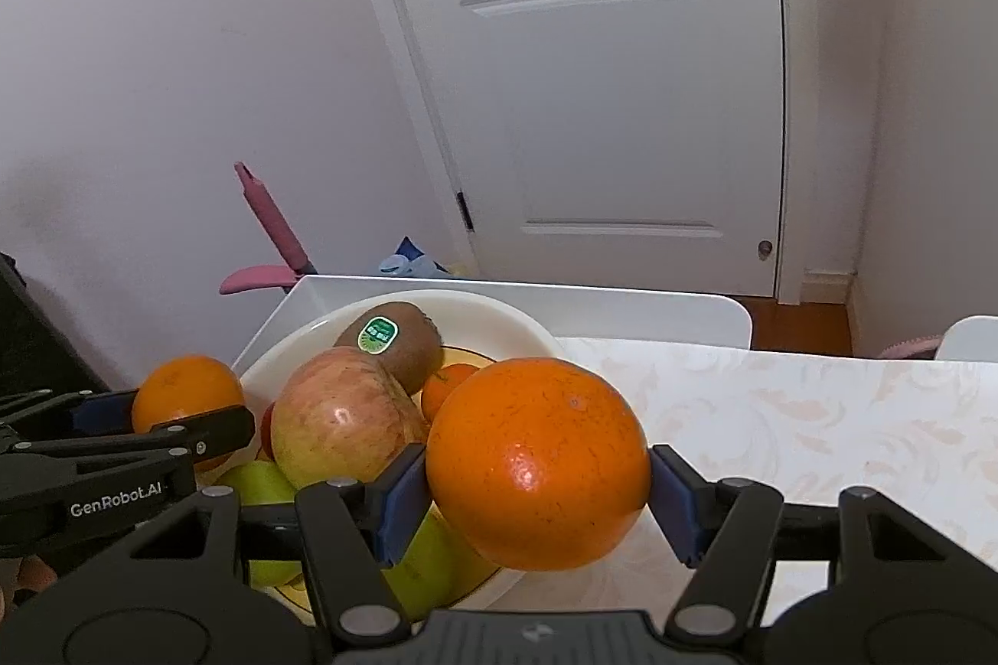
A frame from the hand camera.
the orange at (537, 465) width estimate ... 50 mm
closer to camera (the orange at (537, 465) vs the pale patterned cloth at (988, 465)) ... the orange
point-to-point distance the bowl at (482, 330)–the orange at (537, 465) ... 196 mm
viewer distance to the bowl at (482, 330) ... 306 mm
